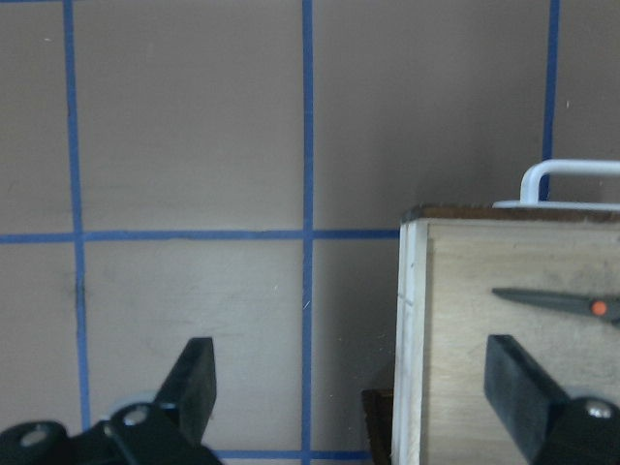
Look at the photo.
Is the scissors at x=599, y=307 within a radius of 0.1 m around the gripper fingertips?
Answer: no
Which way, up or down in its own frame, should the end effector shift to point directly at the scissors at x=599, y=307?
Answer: down
